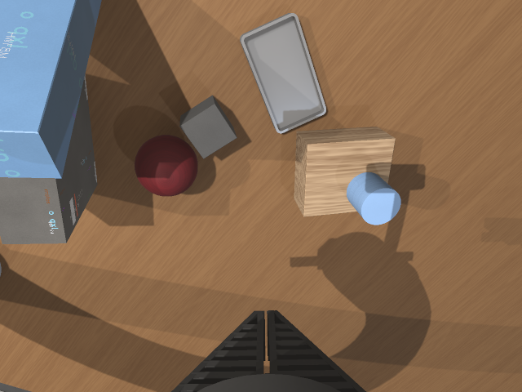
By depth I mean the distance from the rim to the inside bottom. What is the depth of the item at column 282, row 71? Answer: Approx. 0.8 cm.
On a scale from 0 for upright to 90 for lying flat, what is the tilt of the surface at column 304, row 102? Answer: Approx. 90°.
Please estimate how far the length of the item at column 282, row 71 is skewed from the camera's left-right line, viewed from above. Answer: Approx. 68°.
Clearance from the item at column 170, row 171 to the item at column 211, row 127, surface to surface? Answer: Approx. 0.5 cm.
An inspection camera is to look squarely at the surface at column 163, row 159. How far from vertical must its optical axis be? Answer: Approx. 34°.
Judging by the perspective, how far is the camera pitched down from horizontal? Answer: Approx. 61°.
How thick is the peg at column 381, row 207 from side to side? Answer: Approx. 3.9 cm.
